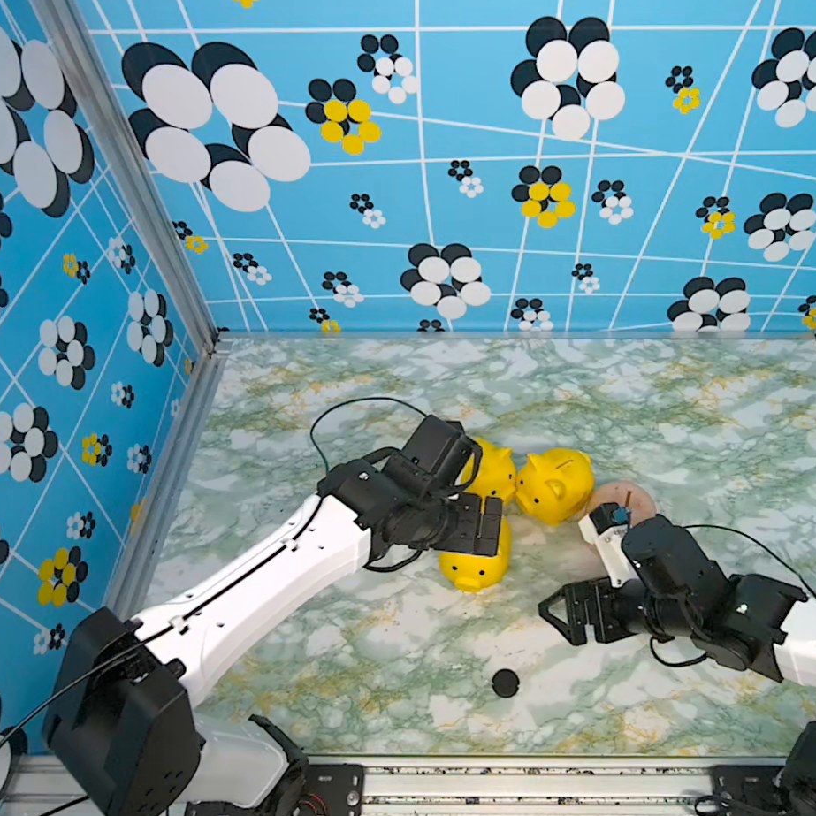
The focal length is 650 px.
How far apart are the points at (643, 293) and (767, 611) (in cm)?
72.4
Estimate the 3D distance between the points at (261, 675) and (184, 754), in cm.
43.7
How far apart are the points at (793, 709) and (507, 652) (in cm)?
36.4
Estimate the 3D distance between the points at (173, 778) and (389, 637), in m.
0.447
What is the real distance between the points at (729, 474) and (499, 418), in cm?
38.3
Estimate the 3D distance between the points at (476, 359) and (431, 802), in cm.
69.9
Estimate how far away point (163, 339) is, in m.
1.131
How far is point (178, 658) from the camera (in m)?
0.426
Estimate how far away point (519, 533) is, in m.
0.966
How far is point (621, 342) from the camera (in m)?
1.222
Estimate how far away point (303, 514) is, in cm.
53.4
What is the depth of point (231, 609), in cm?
46.1
